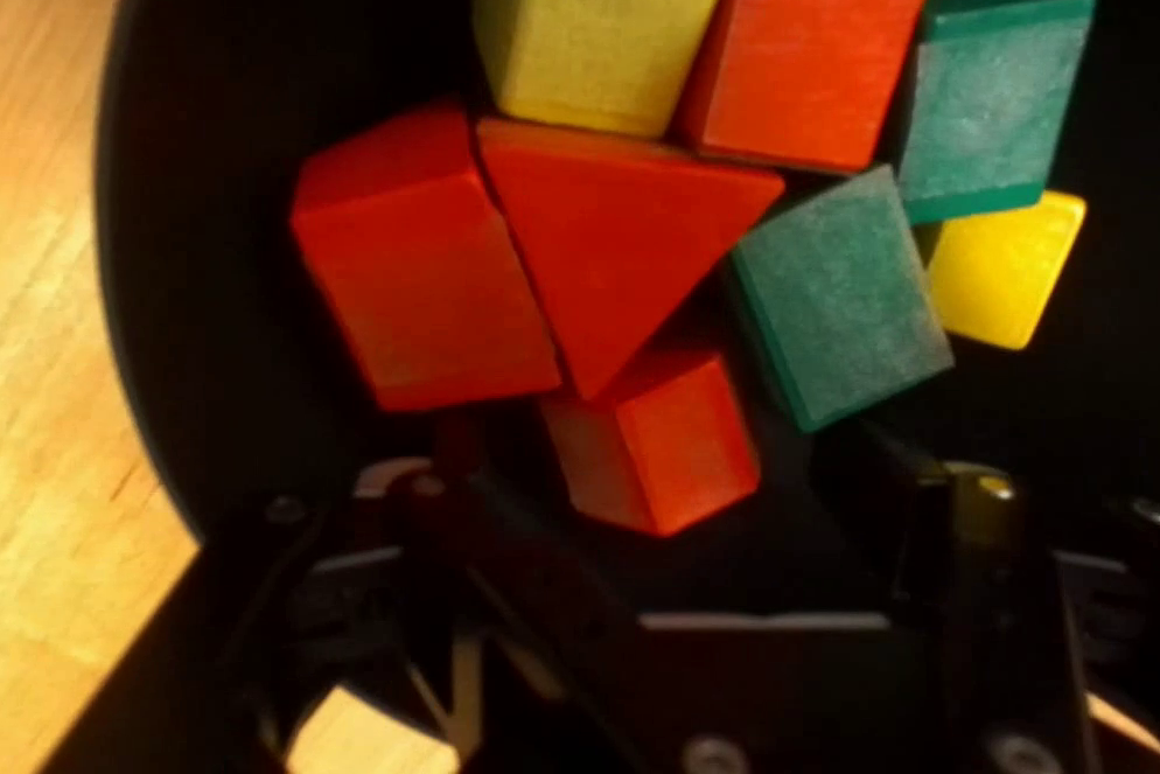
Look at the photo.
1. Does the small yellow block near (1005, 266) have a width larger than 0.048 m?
No
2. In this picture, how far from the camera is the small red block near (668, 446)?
Approximately 0.142 m
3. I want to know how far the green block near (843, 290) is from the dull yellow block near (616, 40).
Approximately 0.055 m
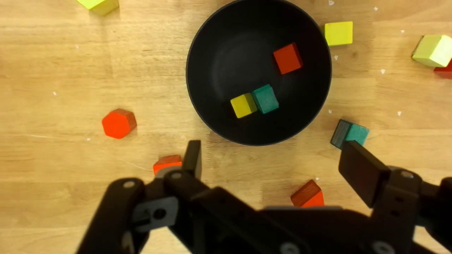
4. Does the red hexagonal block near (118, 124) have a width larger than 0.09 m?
No
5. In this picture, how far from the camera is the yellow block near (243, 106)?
Approximately 0.364 m
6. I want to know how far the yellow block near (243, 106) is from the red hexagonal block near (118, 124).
Approximately 0.172 m
